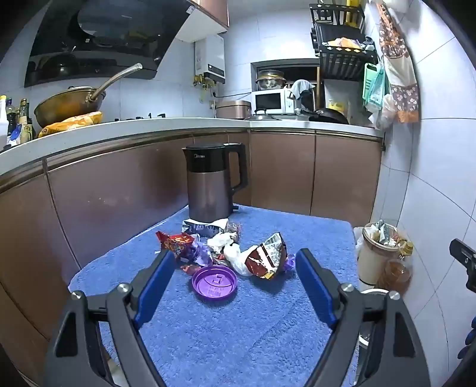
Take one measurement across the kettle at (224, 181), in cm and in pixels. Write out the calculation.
Actual size ≈ 19.4 cm
Opposite edges: (187, 184), (247, 180)
Size in pixels = sqrt((247 - 187)^2 + (184 - 180)^2) = 60 px
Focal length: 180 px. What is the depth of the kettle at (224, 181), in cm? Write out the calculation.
Distance = focal length * actual size / size in pixels = 180 * 19.4 / 60 = 58.2 cm
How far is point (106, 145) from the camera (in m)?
0.378
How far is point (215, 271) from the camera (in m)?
0.350
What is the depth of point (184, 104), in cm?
133.6
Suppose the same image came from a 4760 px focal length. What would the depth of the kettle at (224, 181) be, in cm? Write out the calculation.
Distance = focal length * actual size / size in pixels = 4760 * 19.4 / 60 = 1539.1 cm
